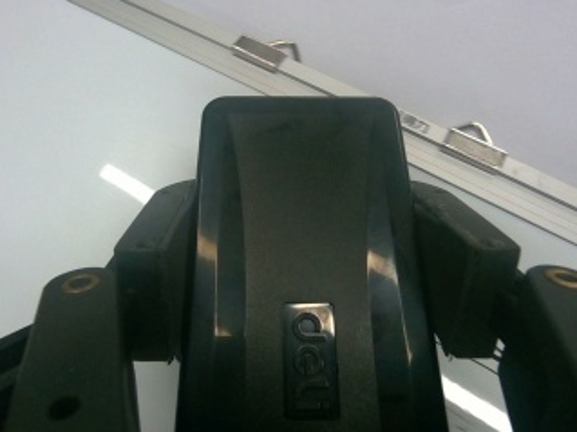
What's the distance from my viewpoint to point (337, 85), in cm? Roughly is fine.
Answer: 13 cm.
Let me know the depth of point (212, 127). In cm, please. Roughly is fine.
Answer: 10 cm.
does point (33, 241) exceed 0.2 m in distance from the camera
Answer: No.
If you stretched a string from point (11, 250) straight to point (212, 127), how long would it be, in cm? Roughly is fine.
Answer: 7 cm.
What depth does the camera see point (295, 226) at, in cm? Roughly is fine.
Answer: 8 cm.
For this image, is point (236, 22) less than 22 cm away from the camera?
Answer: Yes.
